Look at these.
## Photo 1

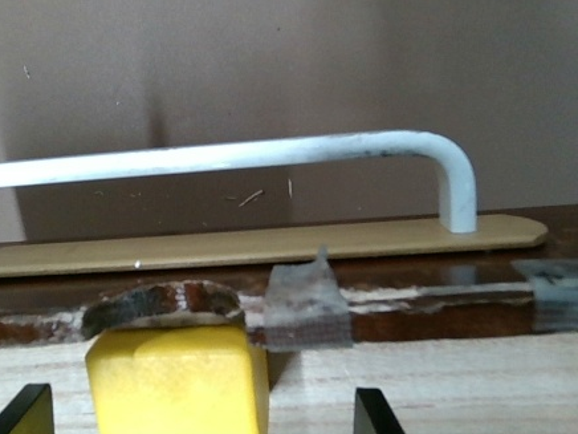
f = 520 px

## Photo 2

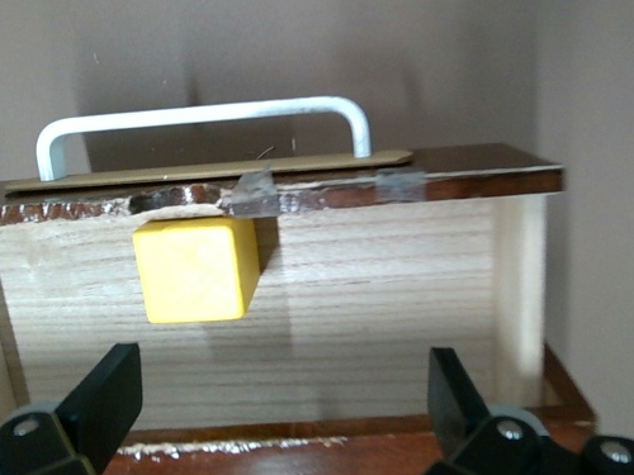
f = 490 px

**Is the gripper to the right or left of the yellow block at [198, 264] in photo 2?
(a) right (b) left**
a

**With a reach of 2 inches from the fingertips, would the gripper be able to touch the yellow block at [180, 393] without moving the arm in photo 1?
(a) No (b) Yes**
b

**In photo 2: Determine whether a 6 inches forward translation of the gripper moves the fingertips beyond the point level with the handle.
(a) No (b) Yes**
b

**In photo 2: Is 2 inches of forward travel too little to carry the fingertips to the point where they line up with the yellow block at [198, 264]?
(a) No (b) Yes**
b

